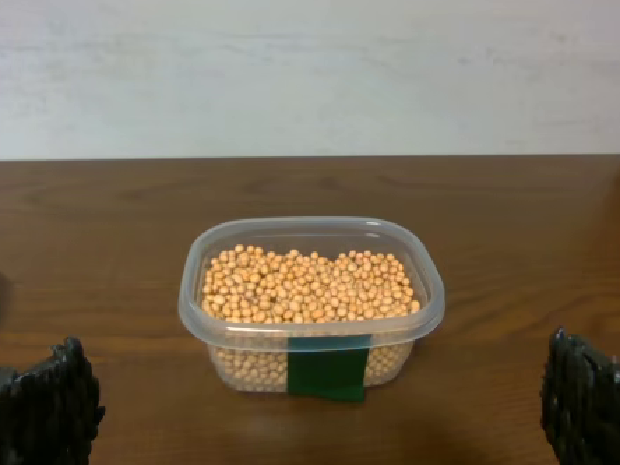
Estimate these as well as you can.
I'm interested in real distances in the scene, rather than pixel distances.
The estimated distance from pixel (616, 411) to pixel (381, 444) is 21.7 cm.
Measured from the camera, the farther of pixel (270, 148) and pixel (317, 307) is pixel (270, 148).
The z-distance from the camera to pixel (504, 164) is 61.5 cm.
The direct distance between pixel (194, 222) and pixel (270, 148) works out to 17.4 cm.
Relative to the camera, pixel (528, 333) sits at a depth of 34.6 cm.
